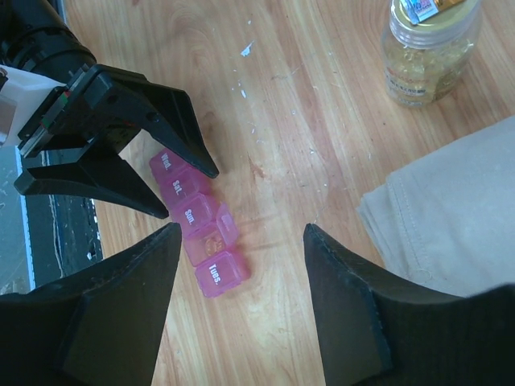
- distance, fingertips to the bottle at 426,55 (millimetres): 136
